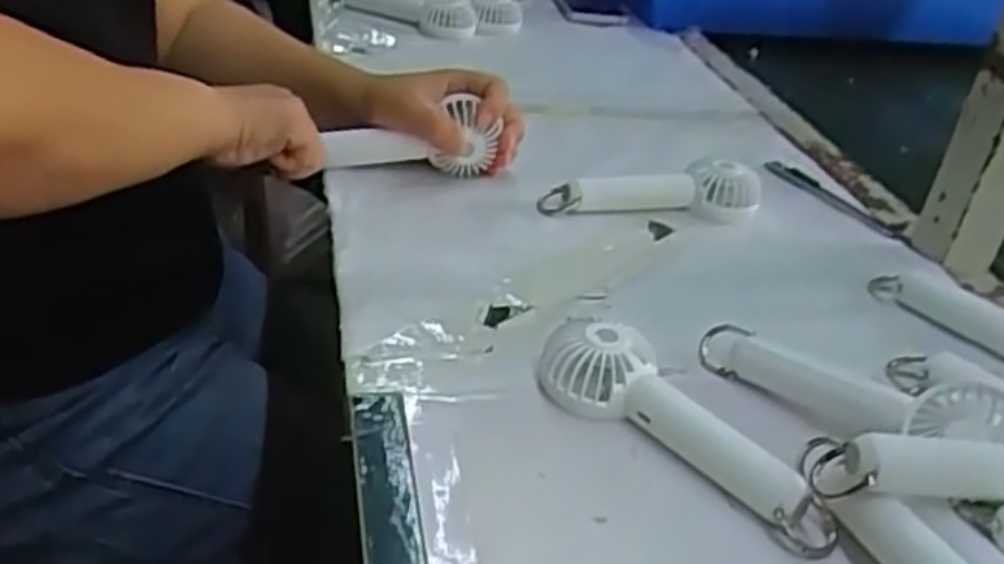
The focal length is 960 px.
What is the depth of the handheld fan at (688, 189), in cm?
67.8
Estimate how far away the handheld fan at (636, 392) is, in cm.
45.6
